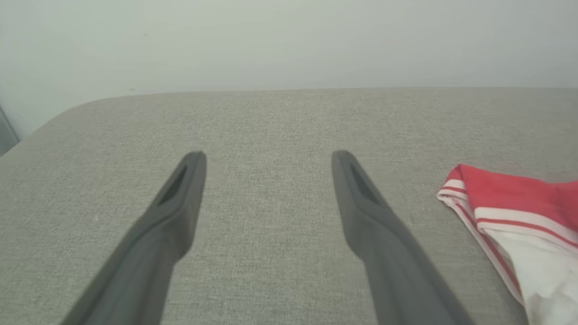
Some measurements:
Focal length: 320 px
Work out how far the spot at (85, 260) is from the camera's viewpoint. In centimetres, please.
22.5 cm
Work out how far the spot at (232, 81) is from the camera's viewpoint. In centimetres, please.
62.6 cm
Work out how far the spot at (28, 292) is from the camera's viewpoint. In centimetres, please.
20.9 cm
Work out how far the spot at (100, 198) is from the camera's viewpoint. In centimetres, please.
27.6 cm
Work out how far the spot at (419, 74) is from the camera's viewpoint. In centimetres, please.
59.3 cm
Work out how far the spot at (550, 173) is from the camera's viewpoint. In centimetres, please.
26.9 cm
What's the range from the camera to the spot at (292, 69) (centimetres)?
60.3 cm
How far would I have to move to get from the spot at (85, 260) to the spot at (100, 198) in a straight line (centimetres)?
6.7 cm
